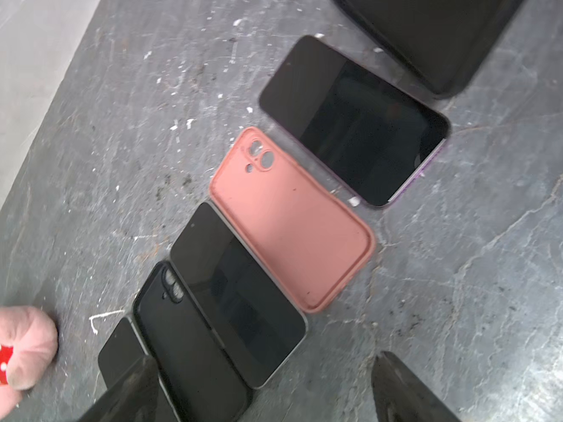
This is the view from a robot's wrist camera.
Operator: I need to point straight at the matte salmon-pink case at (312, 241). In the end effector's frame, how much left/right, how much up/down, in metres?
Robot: Move 0.037 m right and 0.030 m down.
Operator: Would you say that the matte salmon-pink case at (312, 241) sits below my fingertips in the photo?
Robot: No.
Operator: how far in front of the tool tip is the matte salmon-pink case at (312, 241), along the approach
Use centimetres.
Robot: 12.6 cm in the pointing direction.
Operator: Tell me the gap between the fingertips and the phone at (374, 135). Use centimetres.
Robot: 17.6 cm in a straight line.
